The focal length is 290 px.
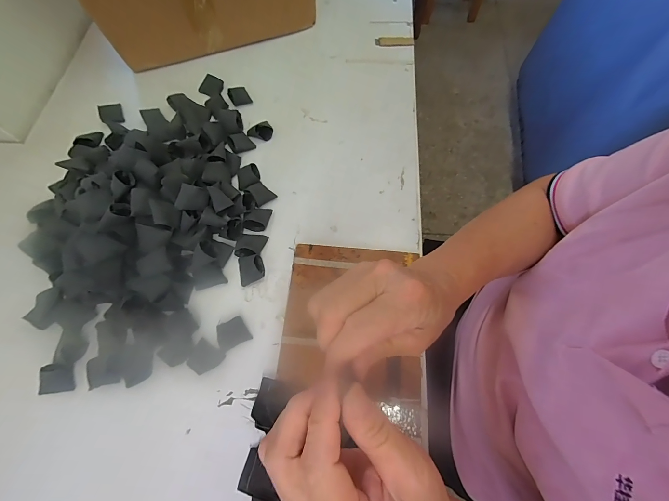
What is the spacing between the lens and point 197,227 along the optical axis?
16.39 inches

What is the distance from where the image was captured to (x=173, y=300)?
392 millimetres

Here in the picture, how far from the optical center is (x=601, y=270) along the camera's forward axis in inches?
8.84

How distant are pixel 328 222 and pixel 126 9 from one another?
0.501m

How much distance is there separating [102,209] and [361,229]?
0.363 m

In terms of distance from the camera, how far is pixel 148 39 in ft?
1.757

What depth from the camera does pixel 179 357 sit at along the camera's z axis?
1.235 ft

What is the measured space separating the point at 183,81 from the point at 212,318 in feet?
1.504

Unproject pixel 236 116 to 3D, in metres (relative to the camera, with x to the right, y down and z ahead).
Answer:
(-0.169, -0.231, 0.498)

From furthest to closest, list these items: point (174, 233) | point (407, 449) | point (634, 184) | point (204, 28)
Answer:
point (204, 28), point (174, 233), point (634, 184), point (407, 449)

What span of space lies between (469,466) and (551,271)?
0.264 metres

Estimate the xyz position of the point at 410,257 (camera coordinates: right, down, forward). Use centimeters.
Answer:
(10.9, 1.0, 41.1)

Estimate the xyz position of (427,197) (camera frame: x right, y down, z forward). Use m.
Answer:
(0.435, -0.248, 1.349)

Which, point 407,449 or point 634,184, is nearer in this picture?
point 407,449

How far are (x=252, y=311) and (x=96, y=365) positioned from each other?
0.655 feet

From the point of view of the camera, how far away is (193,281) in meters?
0.408

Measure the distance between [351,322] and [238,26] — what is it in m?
0.735

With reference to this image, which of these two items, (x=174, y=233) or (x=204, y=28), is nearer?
(x=174, y=233)

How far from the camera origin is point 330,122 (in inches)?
20.51

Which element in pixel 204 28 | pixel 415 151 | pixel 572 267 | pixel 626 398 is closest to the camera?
pixel 626 398

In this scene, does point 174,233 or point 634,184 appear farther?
point 174,233

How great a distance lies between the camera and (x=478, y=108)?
4.808 ft

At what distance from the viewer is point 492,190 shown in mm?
1319
